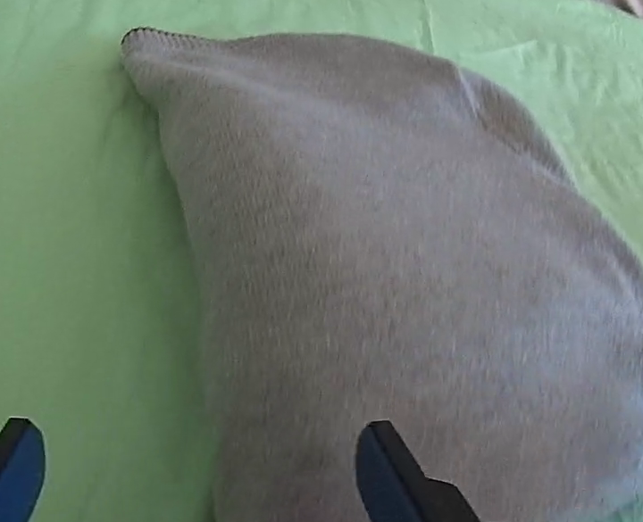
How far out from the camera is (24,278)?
0.659 feet

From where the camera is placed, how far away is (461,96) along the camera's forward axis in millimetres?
298

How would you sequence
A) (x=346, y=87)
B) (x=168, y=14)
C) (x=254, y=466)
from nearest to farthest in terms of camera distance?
(x=254, y=466) → (x=346, y=87) → (x=168, y=14)

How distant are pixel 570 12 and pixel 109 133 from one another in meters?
0.558

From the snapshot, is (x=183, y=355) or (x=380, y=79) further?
(x=380, y=79)

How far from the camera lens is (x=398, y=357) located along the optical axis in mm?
153

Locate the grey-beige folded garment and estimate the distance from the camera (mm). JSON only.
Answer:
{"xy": [399, 292], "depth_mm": 166}

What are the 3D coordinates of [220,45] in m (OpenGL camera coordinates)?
(-0.057, 0.132, -0.315)

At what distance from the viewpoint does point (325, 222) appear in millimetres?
171

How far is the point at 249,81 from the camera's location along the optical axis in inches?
9.88

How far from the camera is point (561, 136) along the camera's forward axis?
1.420ft

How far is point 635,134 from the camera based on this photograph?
0.462m

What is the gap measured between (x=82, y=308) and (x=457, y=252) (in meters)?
0.143

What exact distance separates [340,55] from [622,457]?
0.821ft

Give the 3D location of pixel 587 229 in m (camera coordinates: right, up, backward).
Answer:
(0.126, 0.015, -0.238)

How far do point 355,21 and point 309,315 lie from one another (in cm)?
33.4

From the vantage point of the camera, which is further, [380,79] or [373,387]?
[380,79]

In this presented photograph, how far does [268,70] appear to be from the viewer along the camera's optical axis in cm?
29.1
